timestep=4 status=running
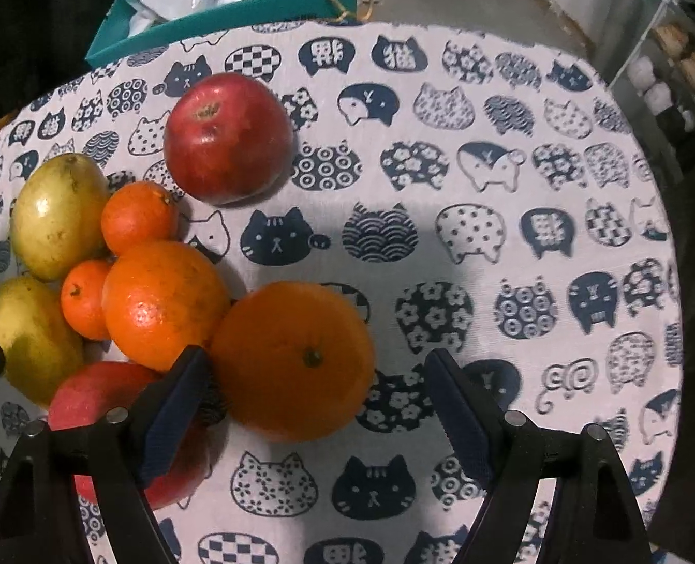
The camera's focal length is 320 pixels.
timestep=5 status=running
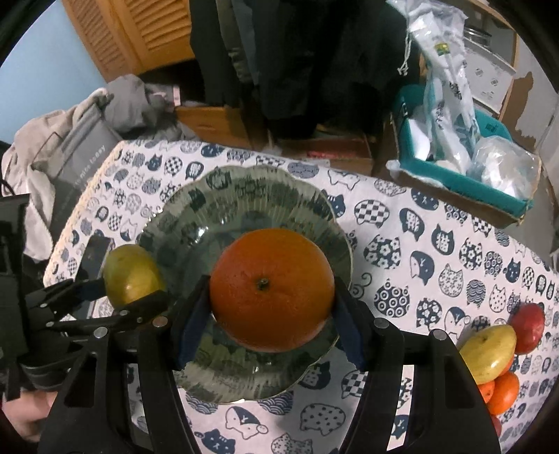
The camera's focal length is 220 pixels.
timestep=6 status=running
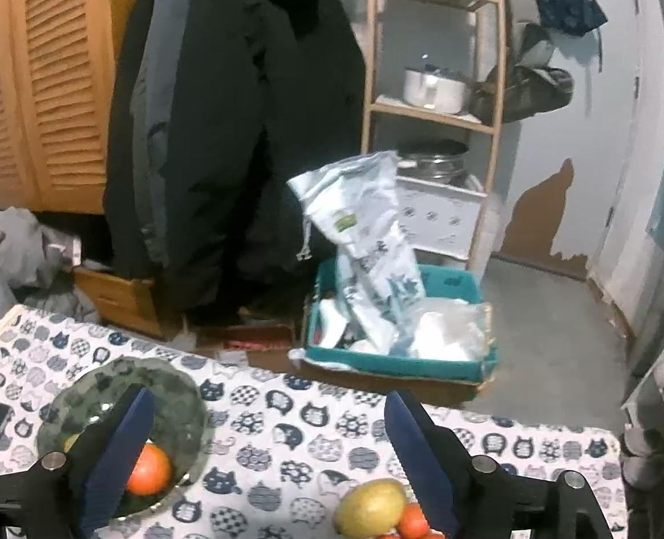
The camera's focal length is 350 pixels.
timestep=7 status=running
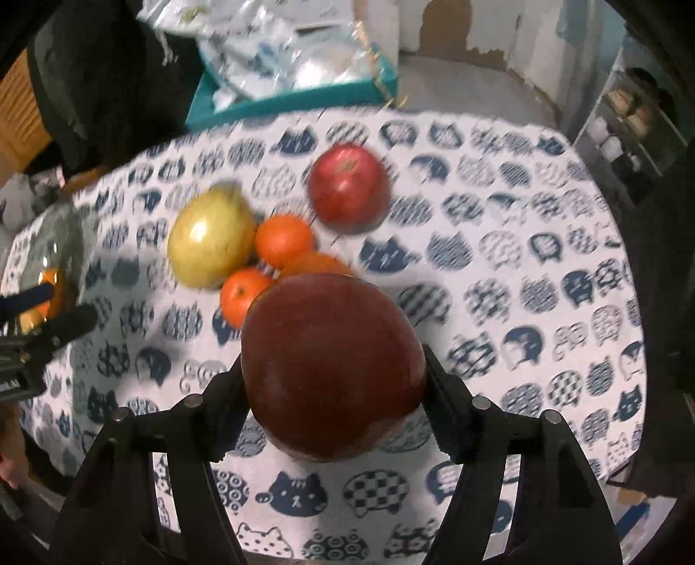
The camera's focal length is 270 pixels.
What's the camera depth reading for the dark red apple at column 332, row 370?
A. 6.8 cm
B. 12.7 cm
A
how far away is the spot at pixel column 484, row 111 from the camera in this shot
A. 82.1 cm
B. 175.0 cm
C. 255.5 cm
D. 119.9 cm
A
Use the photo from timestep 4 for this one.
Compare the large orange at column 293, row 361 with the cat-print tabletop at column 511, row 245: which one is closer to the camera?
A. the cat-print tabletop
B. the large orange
B
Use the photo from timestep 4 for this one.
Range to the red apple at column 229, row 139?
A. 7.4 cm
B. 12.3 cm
B
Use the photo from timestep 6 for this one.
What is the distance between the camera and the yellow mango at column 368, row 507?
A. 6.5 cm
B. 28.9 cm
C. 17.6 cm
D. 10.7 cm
B
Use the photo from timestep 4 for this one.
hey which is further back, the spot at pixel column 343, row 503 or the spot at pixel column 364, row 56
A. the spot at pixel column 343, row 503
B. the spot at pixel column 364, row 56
B
